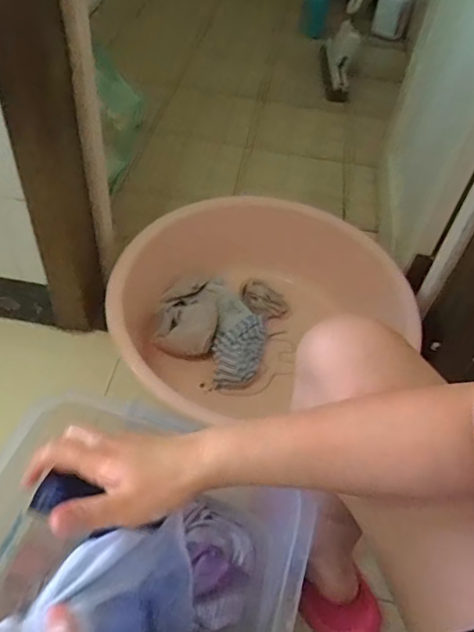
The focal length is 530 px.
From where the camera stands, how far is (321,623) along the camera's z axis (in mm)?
725

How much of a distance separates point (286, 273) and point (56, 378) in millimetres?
521

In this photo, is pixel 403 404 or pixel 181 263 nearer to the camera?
pixel 403 404

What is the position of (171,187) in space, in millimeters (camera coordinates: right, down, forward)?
(-184, -363, 1463)

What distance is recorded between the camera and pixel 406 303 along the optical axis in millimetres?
1062

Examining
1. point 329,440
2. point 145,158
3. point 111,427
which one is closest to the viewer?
point 329,440

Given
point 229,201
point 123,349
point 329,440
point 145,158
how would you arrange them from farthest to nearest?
1. point 145,158
2. point 229,201
3. point 123,349
4. point 329,440

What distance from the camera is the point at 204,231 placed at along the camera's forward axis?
1109 millimetres

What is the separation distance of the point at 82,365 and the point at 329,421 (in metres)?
0.738

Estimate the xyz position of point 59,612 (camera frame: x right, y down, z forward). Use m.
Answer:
(-0.108, 0.179, 0.334)

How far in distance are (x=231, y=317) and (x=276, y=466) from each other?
2.121ft

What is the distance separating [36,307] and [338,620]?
725mm

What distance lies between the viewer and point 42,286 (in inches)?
37.65

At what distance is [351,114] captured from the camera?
5.917ft

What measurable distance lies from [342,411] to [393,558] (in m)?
0.166

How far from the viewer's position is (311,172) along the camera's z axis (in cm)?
153.5

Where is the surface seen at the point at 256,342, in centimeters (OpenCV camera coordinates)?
(3.5, 4.7, 100.2)

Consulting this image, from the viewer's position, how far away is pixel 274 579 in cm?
68.5

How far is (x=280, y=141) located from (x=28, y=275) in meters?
1.041

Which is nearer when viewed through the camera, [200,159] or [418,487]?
[418,487]

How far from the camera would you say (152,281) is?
116.0 centimetres

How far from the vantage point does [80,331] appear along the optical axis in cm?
105.9

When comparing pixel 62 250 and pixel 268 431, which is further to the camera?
pixel 62 250
